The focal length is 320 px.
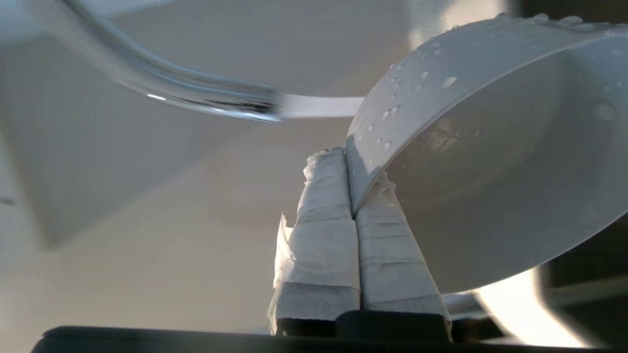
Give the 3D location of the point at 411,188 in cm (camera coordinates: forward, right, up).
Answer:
(18.3, 5.6, -0.6)

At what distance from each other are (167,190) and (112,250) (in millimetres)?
160

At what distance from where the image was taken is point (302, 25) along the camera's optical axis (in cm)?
50.4

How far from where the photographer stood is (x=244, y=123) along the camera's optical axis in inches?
20.80

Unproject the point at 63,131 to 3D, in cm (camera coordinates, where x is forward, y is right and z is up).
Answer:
(53.7, -43.1, 8.0)

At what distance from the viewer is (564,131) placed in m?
0.151

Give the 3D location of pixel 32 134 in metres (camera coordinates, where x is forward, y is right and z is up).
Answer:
(0.539, -0.487, 0.076)

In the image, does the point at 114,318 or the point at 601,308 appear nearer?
the point at 601,308

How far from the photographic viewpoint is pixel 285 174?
0.548 m

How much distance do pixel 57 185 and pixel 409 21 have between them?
0.661 m

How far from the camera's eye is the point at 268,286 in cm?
58.2

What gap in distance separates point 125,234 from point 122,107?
226 mm

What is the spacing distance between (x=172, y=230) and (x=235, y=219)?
11.6 centimetres

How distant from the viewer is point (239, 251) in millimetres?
572

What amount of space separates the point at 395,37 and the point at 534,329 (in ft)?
1.510

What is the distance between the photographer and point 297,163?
54.4 centimetres

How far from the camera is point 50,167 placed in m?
0.550

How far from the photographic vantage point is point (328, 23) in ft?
1.657

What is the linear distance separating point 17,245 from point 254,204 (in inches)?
16.91

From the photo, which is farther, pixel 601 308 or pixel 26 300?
pixel 26 300
